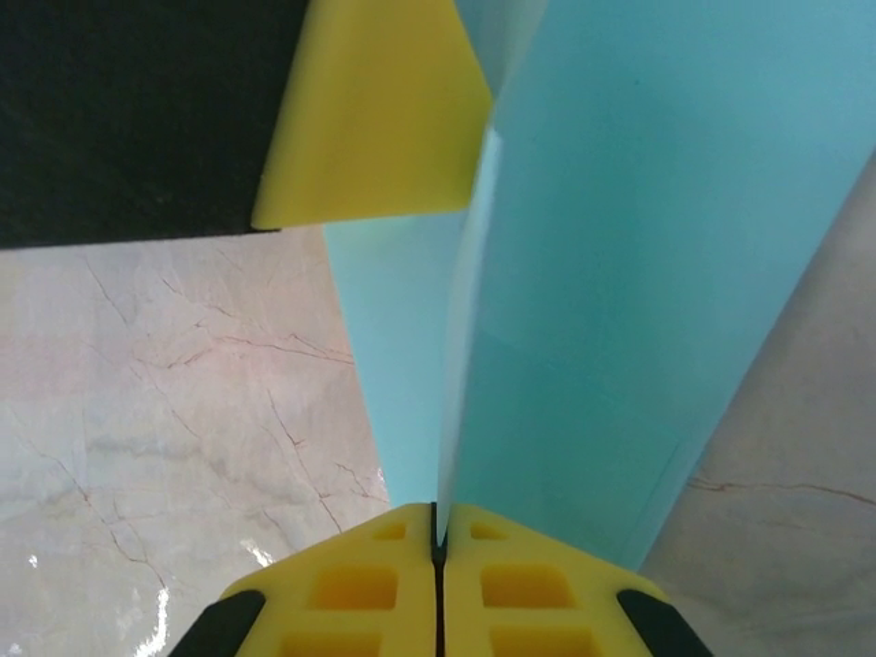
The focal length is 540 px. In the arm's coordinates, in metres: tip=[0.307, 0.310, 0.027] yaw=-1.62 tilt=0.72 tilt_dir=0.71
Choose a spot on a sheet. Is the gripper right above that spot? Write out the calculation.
Sheet: pixel (643, 274)
Spot straight below the gripper: (483, 508)
Error right in the picture ≈ 0.033 m
Error up in the picture ≈ 0.044 m
Picture right, in the arm's axes = (cos(yaw), sin(yaw)) = (cos(-1.62), sin(-1.62)) = (-0.049, -0.999)
Picture up, in the arm's axes = (-sin(yaw), cos(yaw)) = (0.999, -0.049)
Move = error right * picture right + error up * picture up = 0.033 * (-0.049, -0.999) + 0.044 * (0.999, -0.049) = (0.042, -0.035) m
Target = tip + move = (0.307, 0.310) + (0.042, -0.035) = (0.349, 0.275) m
Length of the move = sqrt(0.042^2 + (-0.035)^2) = 0.055 m
Lined up (within 0.02 m)? 0.055 >= 0.02, so no
